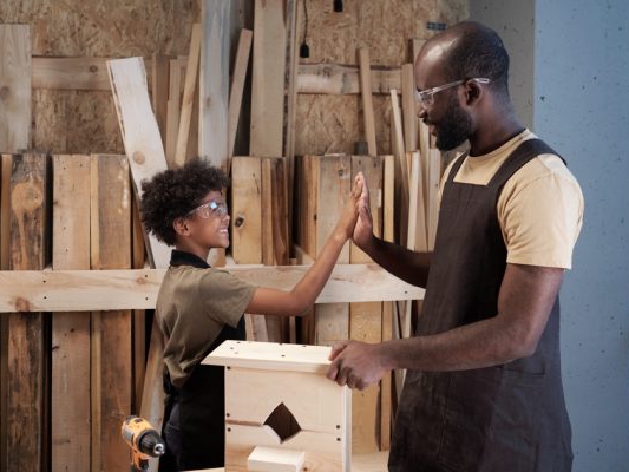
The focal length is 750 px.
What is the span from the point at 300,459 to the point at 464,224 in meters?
0.72

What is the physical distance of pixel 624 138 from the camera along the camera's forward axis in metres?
3.36

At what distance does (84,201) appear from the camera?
3.17 metres

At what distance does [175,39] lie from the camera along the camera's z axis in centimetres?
362

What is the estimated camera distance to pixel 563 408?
1.97m

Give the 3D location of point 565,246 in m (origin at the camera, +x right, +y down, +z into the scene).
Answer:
(0.57, 0.02, 1.70)

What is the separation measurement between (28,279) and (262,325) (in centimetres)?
102

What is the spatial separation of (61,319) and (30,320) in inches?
5.1

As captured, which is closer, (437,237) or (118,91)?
(437,237)

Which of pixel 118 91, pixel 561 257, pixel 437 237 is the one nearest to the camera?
pixel 561 257

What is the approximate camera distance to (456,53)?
187cm

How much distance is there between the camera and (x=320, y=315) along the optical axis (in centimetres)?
339

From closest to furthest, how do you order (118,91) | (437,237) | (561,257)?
(561,257) → (437,237) → (118,91)

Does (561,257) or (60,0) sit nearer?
(561,257)

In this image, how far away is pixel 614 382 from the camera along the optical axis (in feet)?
11.3

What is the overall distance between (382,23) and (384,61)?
0.20m

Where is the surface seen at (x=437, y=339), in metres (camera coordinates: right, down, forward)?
(0.28, 0.24, 1.74)

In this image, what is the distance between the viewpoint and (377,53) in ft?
12.5

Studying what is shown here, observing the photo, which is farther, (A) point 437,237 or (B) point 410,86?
(B) point 410,86

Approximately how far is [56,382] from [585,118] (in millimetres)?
2578

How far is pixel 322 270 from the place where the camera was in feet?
8.45

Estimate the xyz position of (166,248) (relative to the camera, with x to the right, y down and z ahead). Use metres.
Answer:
(-0.63, 0.05, 3.23)

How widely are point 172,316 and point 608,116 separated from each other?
2124 millimetres
